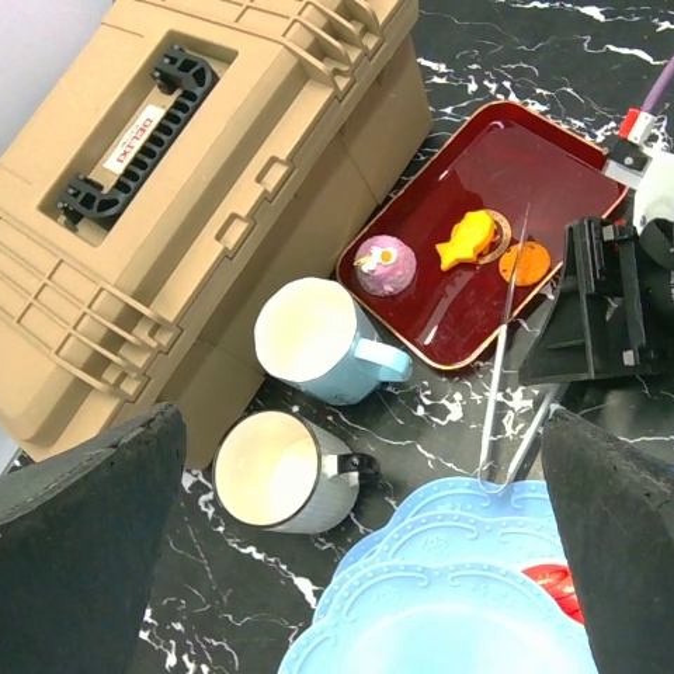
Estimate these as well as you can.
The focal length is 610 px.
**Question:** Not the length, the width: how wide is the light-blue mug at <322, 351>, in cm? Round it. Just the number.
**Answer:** 7

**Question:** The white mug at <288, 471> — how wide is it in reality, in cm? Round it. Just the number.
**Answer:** 8

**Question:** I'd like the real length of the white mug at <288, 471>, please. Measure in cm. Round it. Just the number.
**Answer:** 12

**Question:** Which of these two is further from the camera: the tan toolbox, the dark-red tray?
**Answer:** dark-red tray

